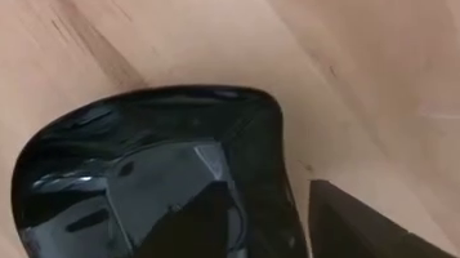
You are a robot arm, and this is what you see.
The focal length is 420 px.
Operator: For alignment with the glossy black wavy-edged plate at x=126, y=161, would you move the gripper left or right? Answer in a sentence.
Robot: The side of the gripper that the glossy black wavy-edged plate at x=126, y=161 is on is the left.
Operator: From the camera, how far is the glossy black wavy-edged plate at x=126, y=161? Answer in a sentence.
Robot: From the viewpoint of this photo, the glossy black wavy-edged plate at x=126, y=161 is 10.3 cm away.
